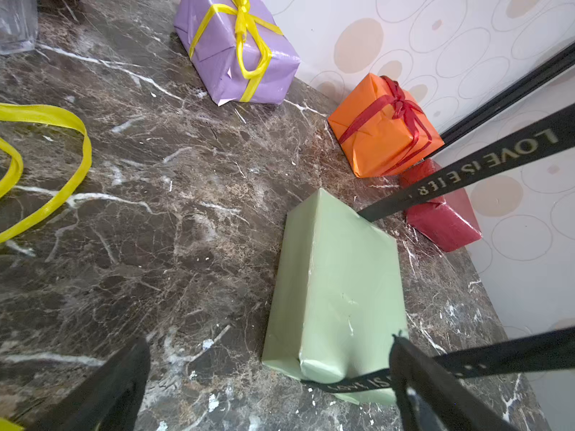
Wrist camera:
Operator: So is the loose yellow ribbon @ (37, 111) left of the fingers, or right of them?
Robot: left
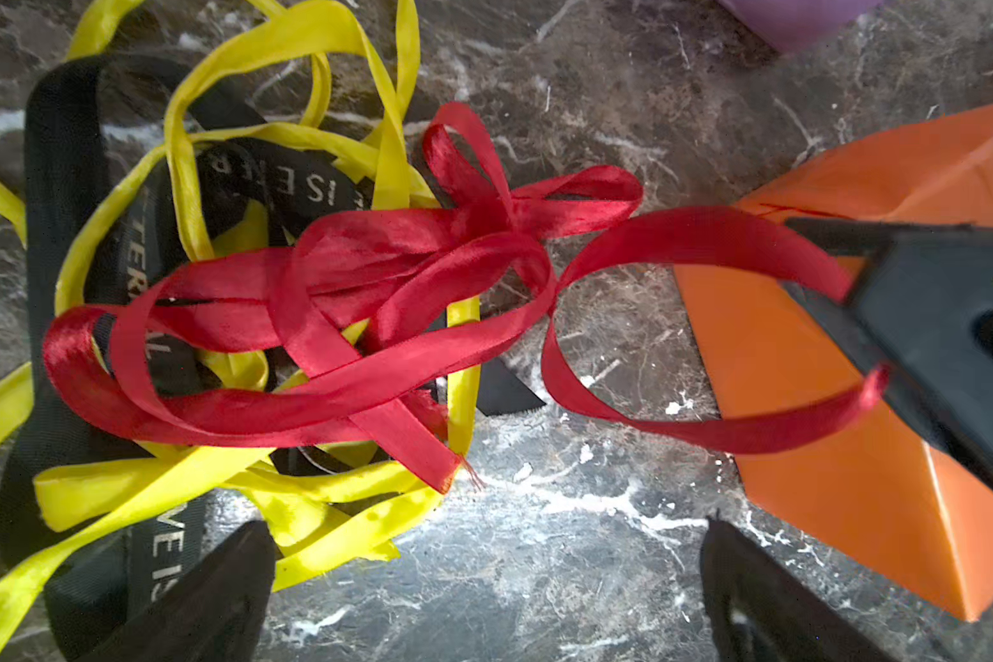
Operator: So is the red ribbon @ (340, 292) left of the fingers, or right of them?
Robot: left
